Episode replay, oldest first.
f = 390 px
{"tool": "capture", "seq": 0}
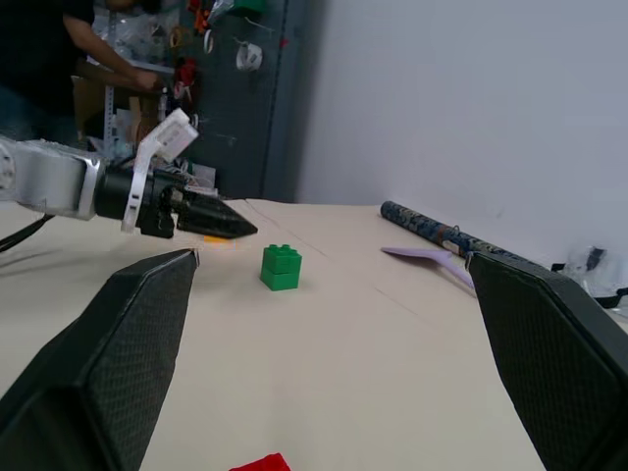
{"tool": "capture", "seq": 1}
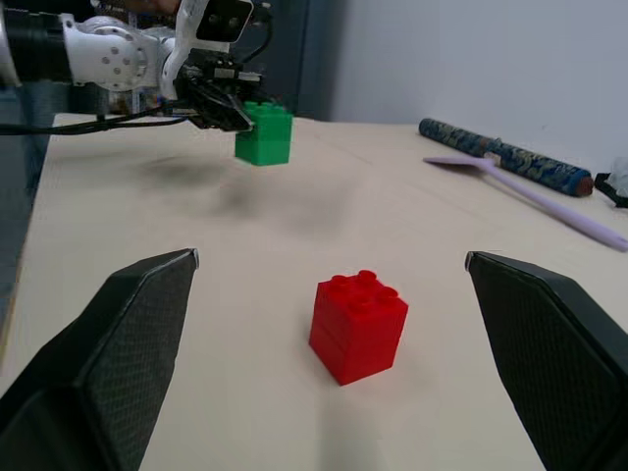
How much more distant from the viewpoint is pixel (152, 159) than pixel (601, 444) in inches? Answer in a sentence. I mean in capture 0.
The extra depth of pixel (152, 159) over pixel (601, 444) is 12 in.

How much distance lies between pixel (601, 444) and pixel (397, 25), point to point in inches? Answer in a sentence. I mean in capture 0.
The distance from pixel (601, 444) to pixel (397, 25) is 41 in.

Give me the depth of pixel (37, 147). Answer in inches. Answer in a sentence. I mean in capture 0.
Relative to the camera, pixel (37, 147) sits at a depth of 12 in.

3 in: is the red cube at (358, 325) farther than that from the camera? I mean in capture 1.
yep

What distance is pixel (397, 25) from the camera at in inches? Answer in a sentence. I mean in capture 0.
Looking through the camera, pixel (397, 25) is about 37 in away.

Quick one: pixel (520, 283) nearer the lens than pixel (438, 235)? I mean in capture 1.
yep

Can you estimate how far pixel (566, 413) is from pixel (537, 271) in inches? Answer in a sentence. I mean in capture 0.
The real-world distance between pixel (537, 271) and pixel (566, 413) is approximately 1 in.

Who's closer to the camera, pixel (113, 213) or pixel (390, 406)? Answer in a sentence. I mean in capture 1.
Of pixel (113, 213) and pixel (390, 406), the lower depth value goes to pixel (390, 406).

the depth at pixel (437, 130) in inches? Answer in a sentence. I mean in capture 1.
Pixel (437, 130) appears at a camera distance of 31 in.

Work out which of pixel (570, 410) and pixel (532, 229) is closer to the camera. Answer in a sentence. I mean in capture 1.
Looking at pixel (570, 410) and pixel (532, 229), what sits nearer the lens is pixel (570, 410).

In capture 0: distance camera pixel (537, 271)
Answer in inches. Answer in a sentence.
The z-distance from the camera to pixel (537, 271) is 3 in.

